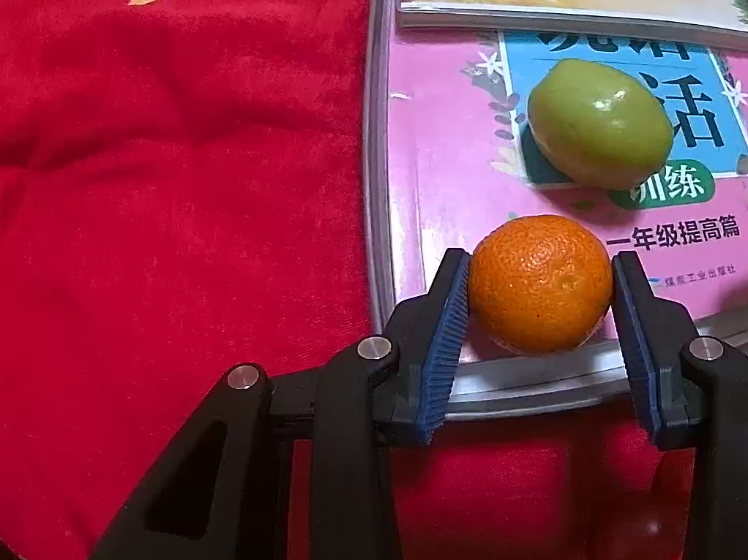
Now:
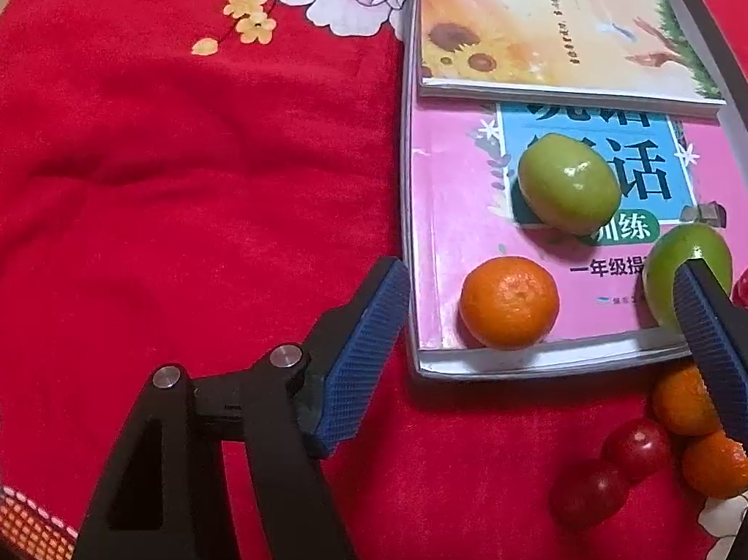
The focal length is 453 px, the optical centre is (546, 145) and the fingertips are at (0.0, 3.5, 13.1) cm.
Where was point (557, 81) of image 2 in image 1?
[574, 3]
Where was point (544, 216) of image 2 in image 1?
[569, 169]
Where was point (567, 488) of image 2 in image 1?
[610, 531]
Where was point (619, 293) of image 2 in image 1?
[672, 271]
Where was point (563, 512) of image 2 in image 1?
out of view
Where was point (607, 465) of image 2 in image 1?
[661, 499]
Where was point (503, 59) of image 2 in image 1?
out of view
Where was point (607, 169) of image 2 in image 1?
[651, 102]
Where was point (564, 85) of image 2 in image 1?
[583, 7]
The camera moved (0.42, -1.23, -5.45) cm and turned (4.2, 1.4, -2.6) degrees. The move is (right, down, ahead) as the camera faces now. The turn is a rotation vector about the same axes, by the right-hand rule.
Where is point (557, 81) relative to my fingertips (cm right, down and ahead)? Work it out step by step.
Same point in image 1: (574, 3)
Lens distortion: too large to triangulate
Depth ≈ 25.9 cm
Right of the camera = (x - centre x) × depth / focal length = (557 - 546) × 25.9 / 453 = 0.6 cm
Down from the camera = (y - centre y) × depth / focal length = (81 - 145) × 25.9 / 453 = -3.7 cm
From the fingertips = (right, down, depth) - fingertips = (0.6, -3.7, 25.9) - (0.0, 3.5, 13.1) = (0.6, -7.2, 12.8) cm
Between the fingers? no
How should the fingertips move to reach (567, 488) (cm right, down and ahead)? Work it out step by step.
Same point in image 1: (610, 531)
Lens distortion: too large to triangulate
Depth ≈ 14.6 cm
Right of the camera ≈ 0.9 cm
Down from the camera ≈ 14.1 cm
From the fingertips = (right, down, depth) - fingertips = (0.9, 14.1, 14.6) - (0.0, 3.5, 13.1) = (0.9, 10.6, 1.5) cm
Between the fingers? no
